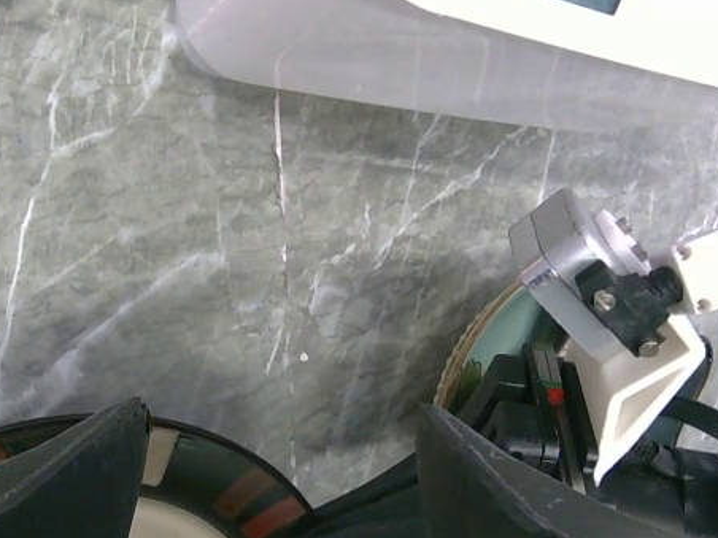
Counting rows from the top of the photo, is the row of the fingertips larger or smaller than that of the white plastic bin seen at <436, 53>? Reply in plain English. The row number is larger for the fingertips.
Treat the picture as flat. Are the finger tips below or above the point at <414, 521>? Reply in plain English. In the picture, the finger tips are above the point at <414, 521>.
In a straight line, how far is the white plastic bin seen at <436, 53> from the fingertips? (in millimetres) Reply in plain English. It measures 155 millimeters.
